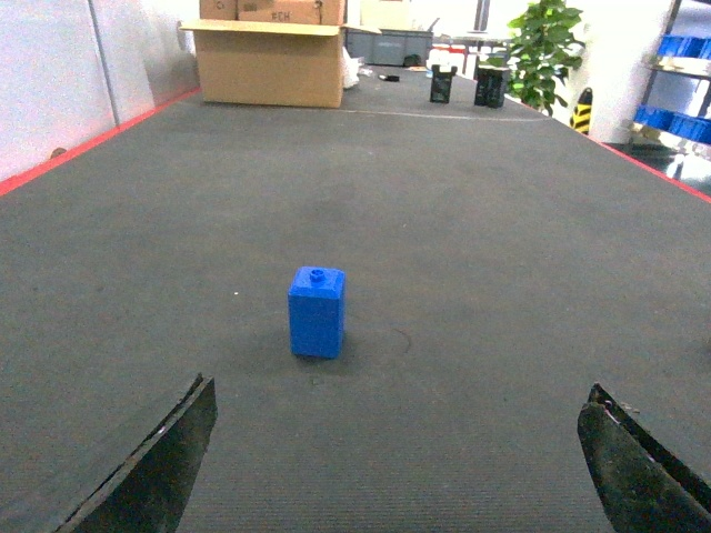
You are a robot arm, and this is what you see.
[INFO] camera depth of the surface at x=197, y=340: 0.426 metres
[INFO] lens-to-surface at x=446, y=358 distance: 0.420 metres
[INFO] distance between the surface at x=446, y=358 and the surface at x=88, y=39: 1.114 metres
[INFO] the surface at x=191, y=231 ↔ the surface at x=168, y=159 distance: 0.373 metres
